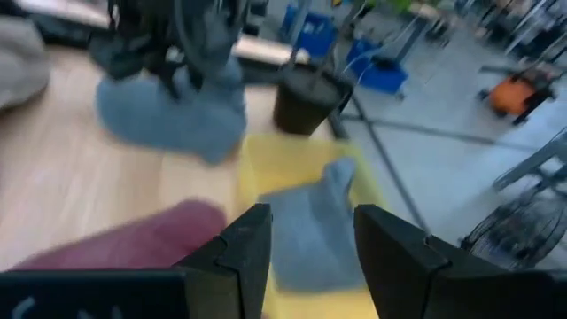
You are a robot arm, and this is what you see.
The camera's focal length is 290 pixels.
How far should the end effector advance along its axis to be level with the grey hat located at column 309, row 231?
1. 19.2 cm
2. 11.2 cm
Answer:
1
